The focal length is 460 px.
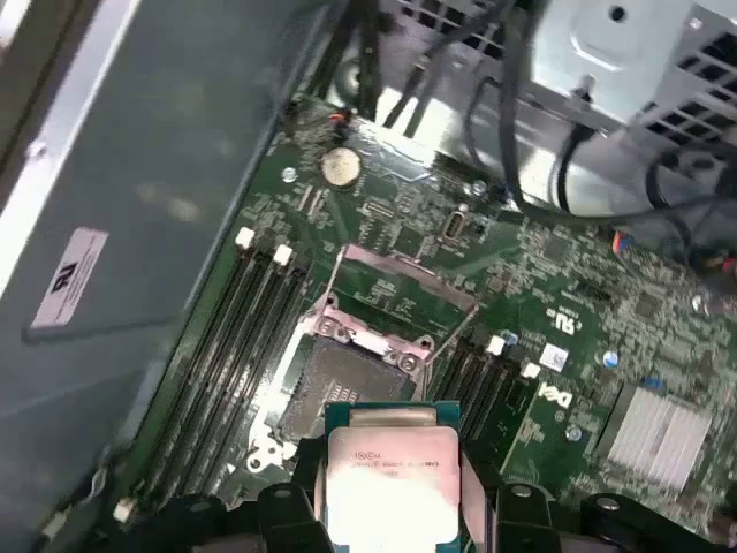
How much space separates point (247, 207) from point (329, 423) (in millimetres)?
138

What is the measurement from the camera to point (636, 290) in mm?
246

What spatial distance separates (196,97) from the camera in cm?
14.7

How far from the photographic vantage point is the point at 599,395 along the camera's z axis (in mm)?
243

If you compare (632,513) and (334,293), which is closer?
(632,513)

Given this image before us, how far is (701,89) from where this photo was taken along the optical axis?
20.7 cm

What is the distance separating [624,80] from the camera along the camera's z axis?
163mm

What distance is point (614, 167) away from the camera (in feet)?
0.851

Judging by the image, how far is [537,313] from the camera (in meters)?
0.245

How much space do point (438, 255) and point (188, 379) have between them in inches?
5.81

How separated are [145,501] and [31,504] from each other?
0.068 metres

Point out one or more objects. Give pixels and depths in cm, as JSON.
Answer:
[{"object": "cpu", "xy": [390, 475], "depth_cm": 14.4}, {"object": "open dark socket", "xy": [346, 386], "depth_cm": 23.9}]

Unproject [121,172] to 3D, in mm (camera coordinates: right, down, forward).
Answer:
(-67, -30, 122)

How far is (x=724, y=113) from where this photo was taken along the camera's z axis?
215mm

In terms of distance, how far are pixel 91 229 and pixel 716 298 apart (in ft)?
0.969

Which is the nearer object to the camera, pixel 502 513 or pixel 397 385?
pixel 502 513

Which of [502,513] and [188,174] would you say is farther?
[188,174]

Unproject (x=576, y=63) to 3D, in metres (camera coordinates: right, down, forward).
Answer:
(0.075, -0.078, 0.162)
